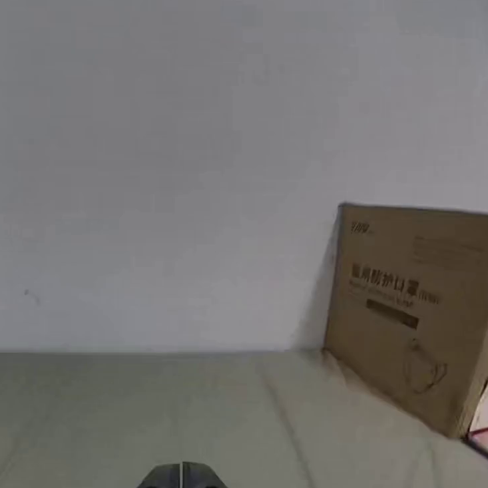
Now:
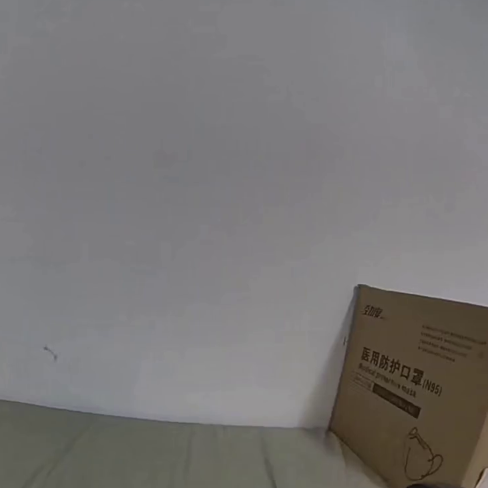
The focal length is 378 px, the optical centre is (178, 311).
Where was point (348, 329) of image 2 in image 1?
[335, 247]
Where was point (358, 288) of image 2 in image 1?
[342, 206]
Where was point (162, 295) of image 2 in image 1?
[141, 223]
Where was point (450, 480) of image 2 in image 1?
[456, 388]
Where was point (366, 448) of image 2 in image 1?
[364, 366]
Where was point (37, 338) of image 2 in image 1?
[16, 283]
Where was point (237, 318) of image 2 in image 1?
[221, 242]
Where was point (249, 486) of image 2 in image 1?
[254, 410]
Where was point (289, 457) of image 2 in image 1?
[289, 380]
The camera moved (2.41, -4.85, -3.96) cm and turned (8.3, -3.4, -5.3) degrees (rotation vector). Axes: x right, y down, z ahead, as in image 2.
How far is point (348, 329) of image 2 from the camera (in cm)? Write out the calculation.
Match in image 1: (335, 247)
Lens distortion: too large to triangulate
Depth ≈ 117.0 cm
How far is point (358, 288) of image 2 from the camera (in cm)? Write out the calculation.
Match in image 1: (342, 206)
Lens distortion: too large to triangulate
Depth ≈ 115.4 cm
